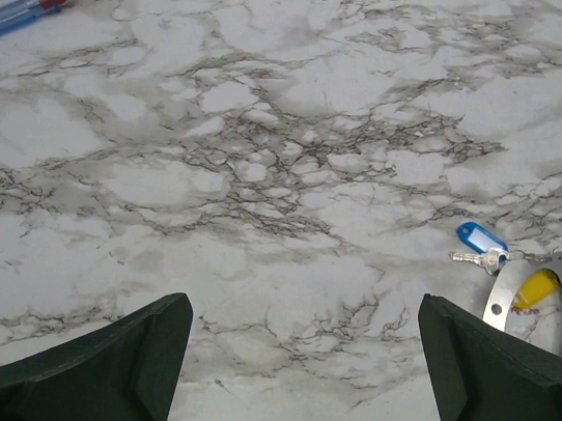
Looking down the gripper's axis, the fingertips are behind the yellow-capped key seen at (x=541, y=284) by 13 cm.
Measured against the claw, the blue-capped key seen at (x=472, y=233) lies right.
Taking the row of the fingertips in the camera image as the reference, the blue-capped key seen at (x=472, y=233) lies above it.
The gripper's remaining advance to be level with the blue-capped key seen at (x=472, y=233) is 17 cm.
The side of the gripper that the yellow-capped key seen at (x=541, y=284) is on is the right.
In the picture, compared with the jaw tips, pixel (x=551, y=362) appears lower.
